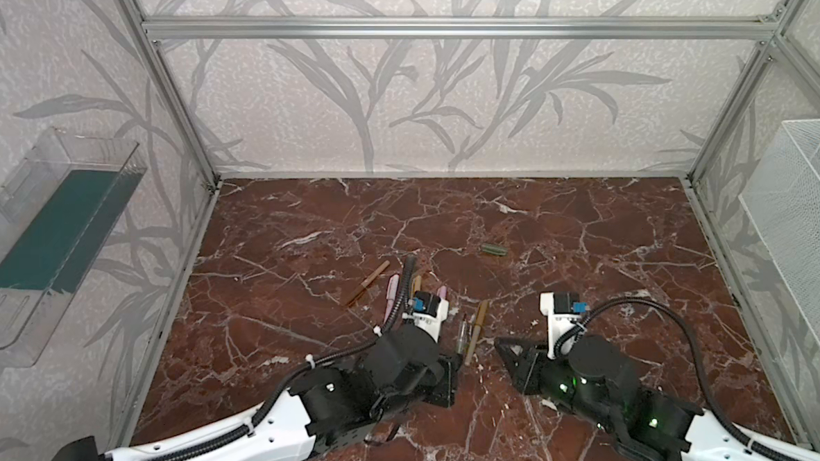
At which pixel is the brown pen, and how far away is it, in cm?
(382, 267), 107.1 cm
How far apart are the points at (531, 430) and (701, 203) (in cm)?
74.7
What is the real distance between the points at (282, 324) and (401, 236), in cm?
31.1
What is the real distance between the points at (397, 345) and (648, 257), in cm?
73.0
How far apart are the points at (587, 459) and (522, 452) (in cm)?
10.7
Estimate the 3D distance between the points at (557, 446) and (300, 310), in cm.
53.3
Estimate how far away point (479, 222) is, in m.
1.153
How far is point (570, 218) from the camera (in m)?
1.159
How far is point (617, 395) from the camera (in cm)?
59.1
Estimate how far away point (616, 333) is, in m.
0.978
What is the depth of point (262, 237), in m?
1.128
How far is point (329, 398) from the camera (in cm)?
55.3
